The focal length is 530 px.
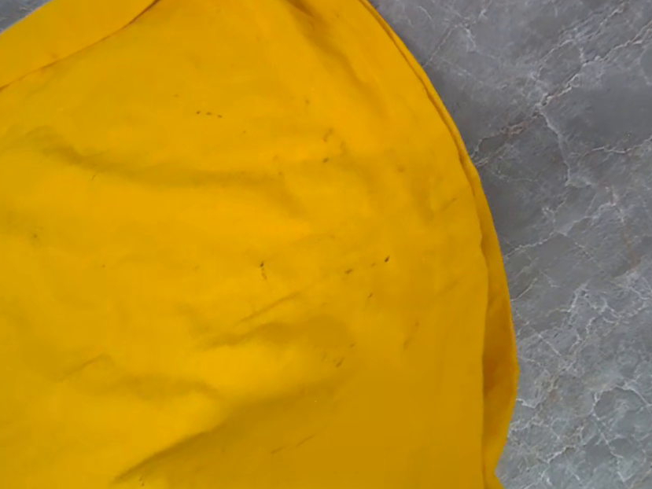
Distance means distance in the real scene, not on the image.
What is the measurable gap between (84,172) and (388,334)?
0.675ft

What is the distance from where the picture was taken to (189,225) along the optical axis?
325mm

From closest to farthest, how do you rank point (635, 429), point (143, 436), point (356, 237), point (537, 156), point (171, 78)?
point (635, 429) → point (537, 156) → point (356, 237) → point (143, 436) → point (171, 78)

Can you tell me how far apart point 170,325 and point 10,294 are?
0.106 metres

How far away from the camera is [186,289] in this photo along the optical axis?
31.9 centimetres

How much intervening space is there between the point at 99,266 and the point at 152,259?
0.033 meters

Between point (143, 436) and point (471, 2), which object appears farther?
point (143, 436)

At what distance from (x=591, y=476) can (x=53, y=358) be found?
0.299 metres

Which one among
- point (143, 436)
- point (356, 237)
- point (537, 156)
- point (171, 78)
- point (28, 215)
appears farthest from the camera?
point (28, 215)

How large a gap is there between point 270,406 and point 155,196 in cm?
13.1

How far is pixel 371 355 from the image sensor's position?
0.875 feet

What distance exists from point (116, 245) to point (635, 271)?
11.22 inches

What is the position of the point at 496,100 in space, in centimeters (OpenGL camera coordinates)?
(9.2, 7.3, -27.3)

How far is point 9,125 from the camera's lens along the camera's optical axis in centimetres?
38.9

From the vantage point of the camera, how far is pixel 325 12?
0.313 m

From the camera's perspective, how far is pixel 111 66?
1.201 feet

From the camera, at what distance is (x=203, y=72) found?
13.36 inches

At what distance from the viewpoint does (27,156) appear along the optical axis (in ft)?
1.236

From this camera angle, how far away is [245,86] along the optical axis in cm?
32.6

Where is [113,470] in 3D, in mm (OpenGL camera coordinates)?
(-106, -113, -319)

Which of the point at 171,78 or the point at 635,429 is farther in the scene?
the point at 171,78

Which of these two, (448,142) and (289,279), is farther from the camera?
(289,279)

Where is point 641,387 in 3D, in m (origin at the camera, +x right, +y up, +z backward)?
(0.150, -0.065, -0.223)
